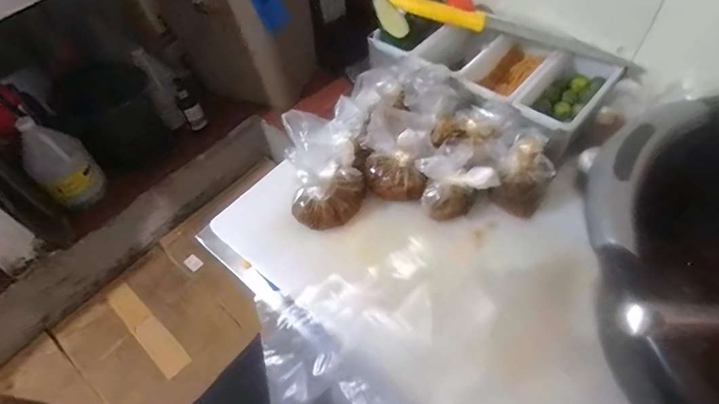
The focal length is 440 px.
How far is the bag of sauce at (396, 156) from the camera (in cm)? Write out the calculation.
Endpoints: (393, 107), (393, 201)
True span ≈ 10.9 cm
Span in pixels = 201 − 107 = 94 px
Distance from the camera = focal length × true span ÷ span in pixels = 440 × 10.9 ÷ 94 = 51.0 cm
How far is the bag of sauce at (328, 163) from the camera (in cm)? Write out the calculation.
Endpoints: (306, 111), (318, 230)
True span ≈ 14.1 cm
Span in pixels = √((318 − 306)² + (230 − 111)²) = 120 px
Distance from the camera = focal length × true span ÷ span in pixels = 440 × 14.1 ÷ 120 = 51.7 cm
